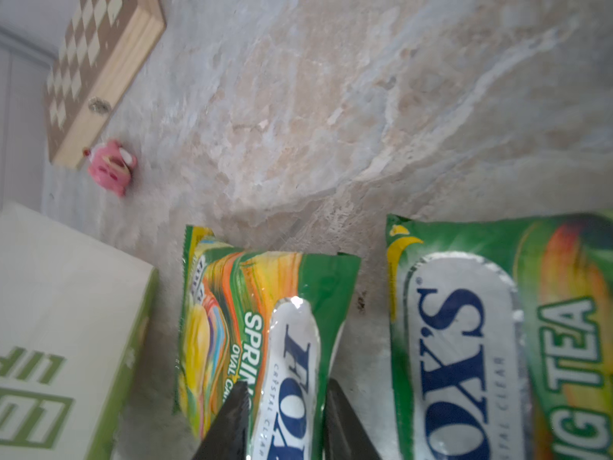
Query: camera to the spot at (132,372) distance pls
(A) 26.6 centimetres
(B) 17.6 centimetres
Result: (B)
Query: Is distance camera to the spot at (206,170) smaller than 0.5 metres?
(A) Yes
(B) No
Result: (A)
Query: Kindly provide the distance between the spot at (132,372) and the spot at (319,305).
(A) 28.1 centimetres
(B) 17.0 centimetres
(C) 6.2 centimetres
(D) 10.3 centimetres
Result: (B)
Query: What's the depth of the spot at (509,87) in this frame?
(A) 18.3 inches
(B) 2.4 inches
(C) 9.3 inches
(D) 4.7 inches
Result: (D)
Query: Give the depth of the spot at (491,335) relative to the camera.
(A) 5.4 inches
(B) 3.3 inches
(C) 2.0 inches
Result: (B)
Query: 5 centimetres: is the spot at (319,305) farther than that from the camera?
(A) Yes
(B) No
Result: (A)
